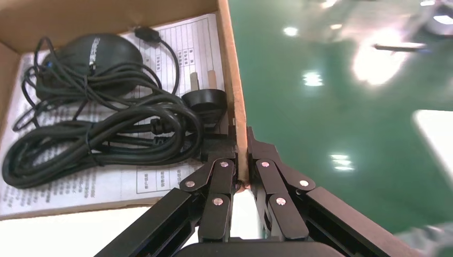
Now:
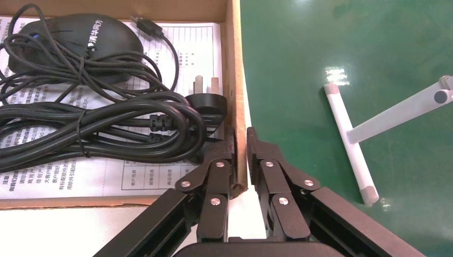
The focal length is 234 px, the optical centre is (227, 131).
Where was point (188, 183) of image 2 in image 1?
on the gripper
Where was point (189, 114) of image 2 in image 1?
moved
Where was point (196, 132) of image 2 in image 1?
moved
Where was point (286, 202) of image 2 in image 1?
on the gripper
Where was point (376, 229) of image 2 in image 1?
on the gripper
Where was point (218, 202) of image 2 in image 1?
on the gripper
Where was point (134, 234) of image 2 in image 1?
on the gripper
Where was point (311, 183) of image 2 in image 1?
on the gripper
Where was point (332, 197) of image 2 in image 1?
on the gripper
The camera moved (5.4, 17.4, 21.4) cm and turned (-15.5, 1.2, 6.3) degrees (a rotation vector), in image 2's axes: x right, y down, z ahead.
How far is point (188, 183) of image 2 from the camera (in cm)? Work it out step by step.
Same point in image 1: it moves with the camera, so can't triangulate
Depth by eye ≈ 10.1 cm
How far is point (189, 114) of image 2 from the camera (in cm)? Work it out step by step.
Same point in image 1: it moved, so can't triangulate
Depth by eye ≈ 15.7 cm
